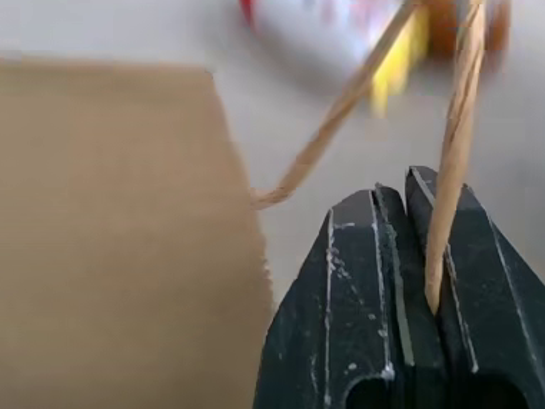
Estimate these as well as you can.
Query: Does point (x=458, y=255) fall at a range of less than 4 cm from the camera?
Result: nope
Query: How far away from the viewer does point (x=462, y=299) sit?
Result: That's 6.0 cm.
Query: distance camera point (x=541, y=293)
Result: The depth is 6.1 cm.
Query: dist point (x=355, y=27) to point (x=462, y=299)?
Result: The distance is about 23.9 cm.
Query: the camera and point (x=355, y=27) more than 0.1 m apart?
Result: yep
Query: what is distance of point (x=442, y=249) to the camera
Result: Approximately 6.6 cm.
